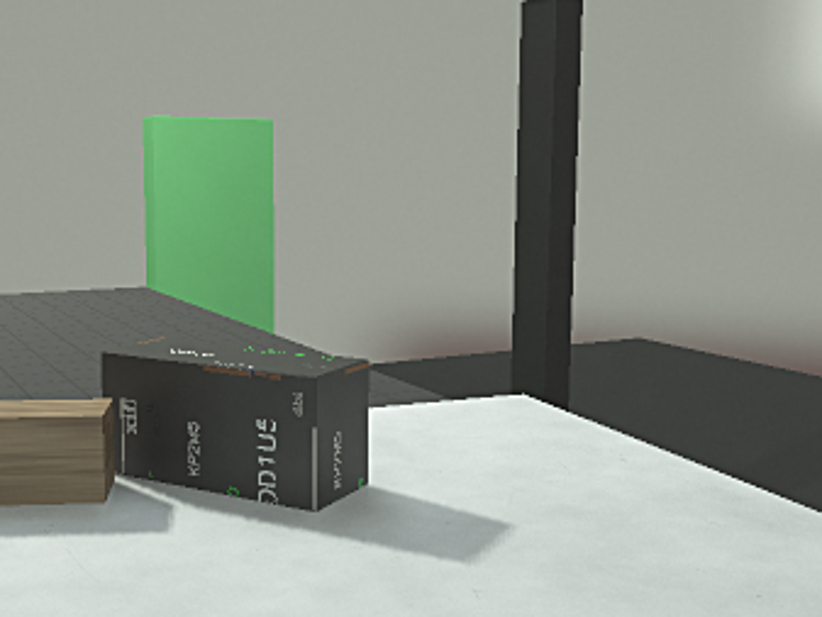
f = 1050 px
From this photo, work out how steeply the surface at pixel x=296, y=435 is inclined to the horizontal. 90°
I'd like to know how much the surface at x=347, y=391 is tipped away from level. 90°
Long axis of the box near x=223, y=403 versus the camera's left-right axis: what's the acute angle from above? 26°
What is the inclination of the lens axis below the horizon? 8°
